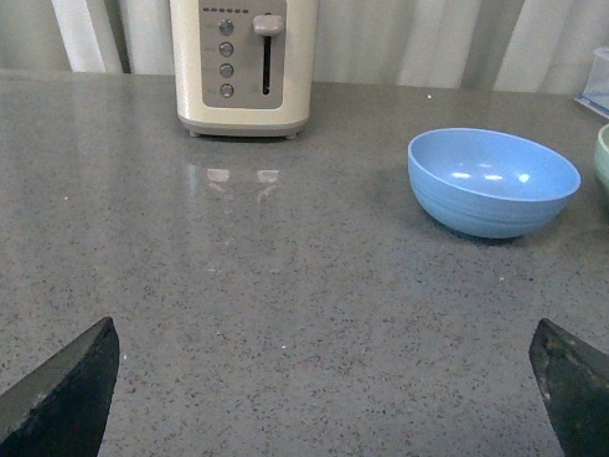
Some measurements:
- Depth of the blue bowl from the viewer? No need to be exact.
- Around 495 mm.
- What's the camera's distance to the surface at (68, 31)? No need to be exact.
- Around 740 mm.
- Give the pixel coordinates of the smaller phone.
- Not in the image.
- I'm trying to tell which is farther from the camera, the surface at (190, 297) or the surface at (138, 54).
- The surface at (138, 54).
